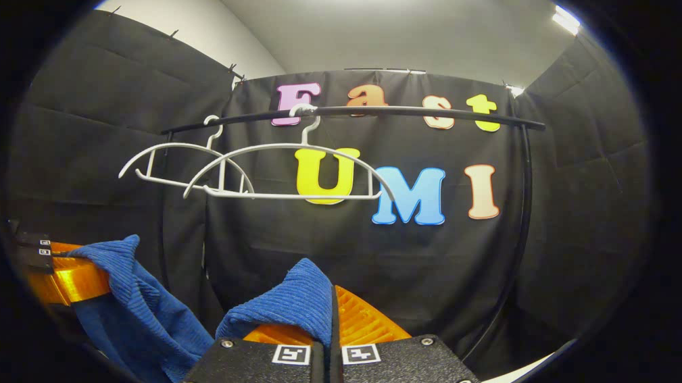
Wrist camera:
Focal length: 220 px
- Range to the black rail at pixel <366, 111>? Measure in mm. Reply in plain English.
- It's 337 mm away.
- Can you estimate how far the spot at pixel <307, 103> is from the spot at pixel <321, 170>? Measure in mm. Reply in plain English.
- Somewhere around 448 mm.
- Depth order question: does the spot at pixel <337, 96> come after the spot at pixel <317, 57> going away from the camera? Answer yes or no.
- no
